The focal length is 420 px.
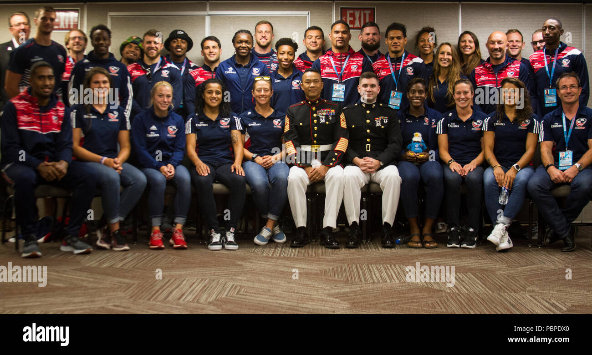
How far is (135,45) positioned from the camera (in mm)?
4023

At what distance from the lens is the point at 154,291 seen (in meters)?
2.13

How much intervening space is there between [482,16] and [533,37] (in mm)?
560

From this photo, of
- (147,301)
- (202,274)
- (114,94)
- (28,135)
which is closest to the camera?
(147,301)

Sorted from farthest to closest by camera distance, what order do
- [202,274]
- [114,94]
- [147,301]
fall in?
1. [114,94]
2. [202,274]
3. [147,301]

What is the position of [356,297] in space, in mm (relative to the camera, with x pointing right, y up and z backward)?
(302, -596, -2076)

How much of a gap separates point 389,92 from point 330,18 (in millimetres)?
1194

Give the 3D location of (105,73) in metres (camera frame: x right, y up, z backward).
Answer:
(-1.49, 0.82, -3.27)

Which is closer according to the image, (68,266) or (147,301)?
(147,301)

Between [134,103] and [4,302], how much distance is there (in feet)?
7.14

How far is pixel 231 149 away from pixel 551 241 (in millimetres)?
2675

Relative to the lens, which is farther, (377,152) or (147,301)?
(377,152)

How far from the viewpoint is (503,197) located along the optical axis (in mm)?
3268

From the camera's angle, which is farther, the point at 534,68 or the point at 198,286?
the point at 534,68

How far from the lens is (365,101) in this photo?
355cm

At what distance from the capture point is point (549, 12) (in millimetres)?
4473

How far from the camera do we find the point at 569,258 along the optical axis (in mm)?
2896

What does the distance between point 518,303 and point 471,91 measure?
2078mm

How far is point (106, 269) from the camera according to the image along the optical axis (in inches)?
100

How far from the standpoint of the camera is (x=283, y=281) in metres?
2.33

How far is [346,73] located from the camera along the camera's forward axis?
3945 millimetres

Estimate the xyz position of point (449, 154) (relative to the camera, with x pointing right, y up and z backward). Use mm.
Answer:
(1298, 198, -3533)

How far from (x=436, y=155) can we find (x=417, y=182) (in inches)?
16.6
